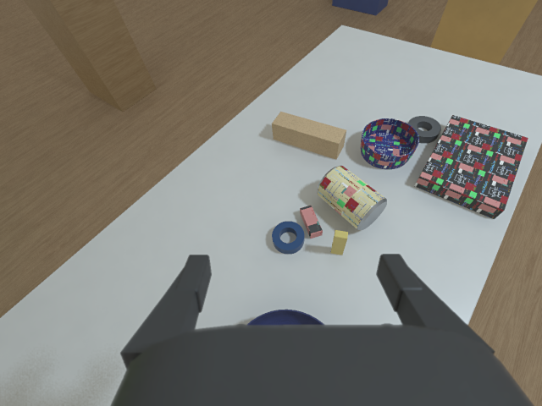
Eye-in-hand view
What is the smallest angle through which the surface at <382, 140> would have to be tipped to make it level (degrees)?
0
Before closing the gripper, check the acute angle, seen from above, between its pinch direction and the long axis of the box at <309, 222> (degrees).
74
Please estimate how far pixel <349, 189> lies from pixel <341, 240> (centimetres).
10
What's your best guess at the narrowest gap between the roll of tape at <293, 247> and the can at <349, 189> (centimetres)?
7
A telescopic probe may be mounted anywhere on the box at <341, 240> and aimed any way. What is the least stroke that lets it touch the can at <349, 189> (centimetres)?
3
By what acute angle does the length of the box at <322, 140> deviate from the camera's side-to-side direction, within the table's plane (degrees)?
29
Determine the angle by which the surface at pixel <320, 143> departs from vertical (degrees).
1
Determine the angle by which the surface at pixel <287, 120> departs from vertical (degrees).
90
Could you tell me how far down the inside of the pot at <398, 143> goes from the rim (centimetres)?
4
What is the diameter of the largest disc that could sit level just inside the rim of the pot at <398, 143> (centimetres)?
11
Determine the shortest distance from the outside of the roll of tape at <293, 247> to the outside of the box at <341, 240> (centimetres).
5
